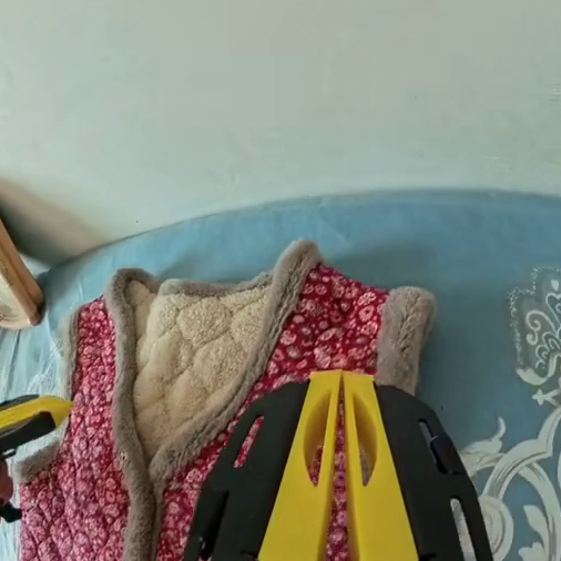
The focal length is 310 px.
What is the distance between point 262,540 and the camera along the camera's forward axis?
0.051m

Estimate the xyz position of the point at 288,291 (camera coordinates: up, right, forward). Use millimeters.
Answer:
(-10, 8, 300)

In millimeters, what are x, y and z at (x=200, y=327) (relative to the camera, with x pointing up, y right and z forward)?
(-50, -94, 359)

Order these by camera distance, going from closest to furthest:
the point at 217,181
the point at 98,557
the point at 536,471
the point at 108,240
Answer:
the point at 536,471 < the point at 98,557 < the point at 217,181 < the point at 108,240

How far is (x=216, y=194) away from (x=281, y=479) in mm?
523

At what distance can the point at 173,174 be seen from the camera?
518 mm

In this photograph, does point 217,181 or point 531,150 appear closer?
point 531,150

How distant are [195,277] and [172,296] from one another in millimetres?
89

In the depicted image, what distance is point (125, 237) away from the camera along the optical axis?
68.8cm

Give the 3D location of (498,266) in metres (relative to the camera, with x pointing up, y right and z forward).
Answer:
(0.030, 0.233, 0.294)

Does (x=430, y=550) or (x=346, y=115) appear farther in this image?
(x=346, y=115)

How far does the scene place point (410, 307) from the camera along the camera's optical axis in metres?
0.241

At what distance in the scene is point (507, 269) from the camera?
288 millimetres

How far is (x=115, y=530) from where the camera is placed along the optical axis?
25.3 centimetres

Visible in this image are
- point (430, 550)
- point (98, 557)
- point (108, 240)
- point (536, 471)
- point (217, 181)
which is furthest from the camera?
point (108, 240)

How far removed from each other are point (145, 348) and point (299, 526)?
344 millimetres

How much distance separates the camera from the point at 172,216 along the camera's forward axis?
60.7cm

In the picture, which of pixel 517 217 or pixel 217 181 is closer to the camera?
pixel 517 217

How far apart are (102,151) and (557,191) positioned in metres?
0.684

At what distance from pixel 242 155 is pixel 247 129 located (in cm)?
4.8

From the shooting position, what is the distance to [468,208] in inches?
14.00

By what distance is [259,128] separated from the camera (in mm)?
416

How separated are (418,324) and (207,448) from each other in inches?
8.93
